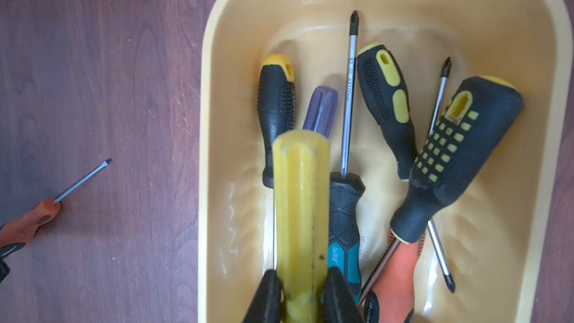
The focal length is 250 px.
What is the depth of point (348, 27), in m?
0.173
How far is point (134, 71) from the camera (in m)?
0.212
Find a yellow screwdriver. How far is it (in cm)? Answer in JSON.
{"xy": [306, 256], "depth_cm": 7.5}
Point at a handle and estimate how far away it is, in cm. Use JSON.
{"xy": [380, 77], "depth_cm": 14.9}
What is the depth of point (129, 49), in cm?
21.1
